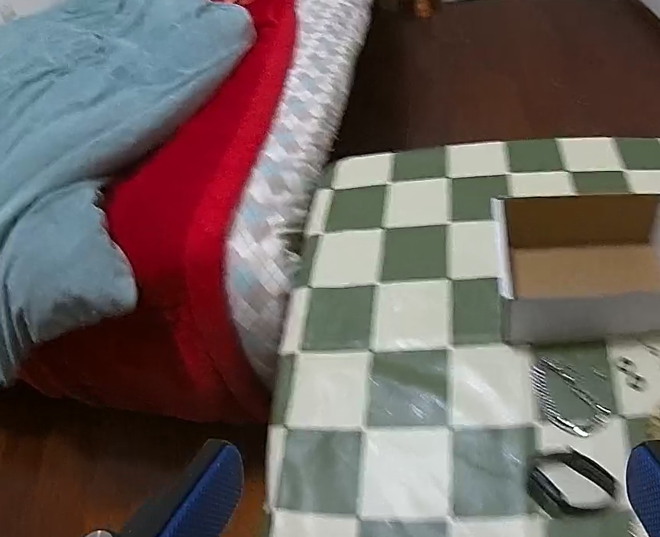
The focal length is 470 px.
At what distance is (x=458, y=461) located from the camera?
34.6 cm

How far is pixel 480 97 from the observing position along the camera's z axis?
1415 millimetres

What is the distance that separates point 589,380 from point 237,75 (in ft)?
2.552

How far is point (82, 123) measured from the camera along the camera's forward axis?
2.088 ft

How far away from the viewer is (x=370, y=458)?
371 millimetres

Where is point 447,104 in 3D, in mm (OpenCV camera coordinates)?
(364, -544, 1435)

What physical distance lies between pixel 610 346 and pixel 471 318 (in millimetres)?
134

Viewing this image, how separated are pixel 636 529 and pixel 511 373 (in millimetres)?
177

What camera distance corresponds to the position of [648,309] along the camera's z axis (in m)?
0.310

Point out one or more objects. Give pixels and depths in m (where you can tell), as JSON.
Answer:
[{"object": "silver chain", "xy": [570, 399]}, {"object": "green-and-white checked table", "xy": [352, 399], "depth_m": 0.410}, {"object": "bed", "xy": [123, 170], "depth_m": 0.690}, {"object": "black bracelet", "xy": [570, 487]}]

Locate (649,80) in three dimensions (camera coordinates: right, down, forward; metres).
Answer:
(1.092, -0.712, 1.288)

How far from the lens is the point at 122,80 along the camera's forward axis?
0.743m

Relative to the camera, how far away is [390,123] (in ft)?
4.712

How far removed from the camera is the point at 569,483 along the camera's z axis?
0.994ft

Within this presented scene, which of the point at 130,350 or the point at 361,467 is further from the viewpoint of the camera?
the point at 130,350

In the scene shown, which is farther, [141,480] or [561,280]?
[141,480]

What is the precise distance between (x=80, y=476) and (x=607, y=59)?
216.5 cm
